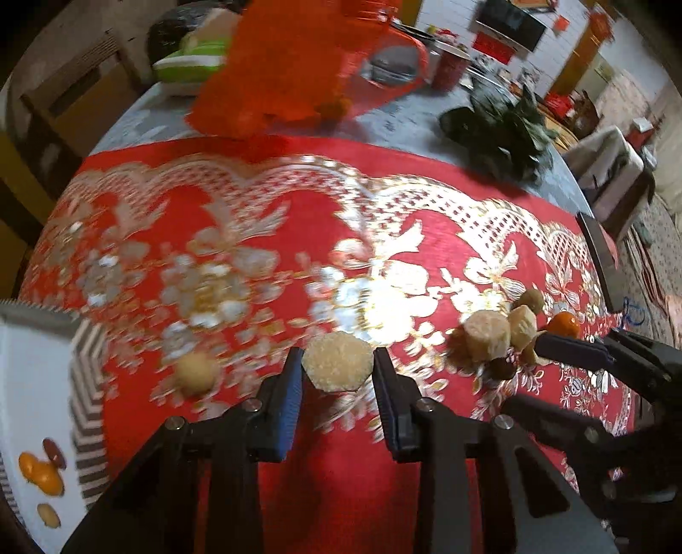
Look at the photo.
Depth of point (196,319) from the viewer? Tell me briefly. The depth is 15.1 centimeters.
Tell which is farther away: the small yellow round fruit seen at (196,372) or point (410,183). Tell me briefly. Point (410,183), I'd say.
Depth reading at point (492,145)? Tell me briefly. 26.0 centimeters or so.
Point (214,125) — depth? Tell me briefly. The depth is 20.0 centimeters.
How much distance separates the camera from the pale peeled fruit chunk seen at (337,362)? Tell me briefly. 10.9 centimeters or so.
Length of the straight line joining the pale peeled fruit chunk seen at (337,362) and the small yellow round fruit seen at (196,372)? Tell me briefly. Just about 8.0 centimeters.
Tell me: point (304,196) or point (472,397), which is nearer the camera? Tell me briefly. Pretty sure it's point (472,397).
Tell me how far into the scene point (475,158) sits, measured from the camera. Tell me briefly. Around 25.6 centimeters.
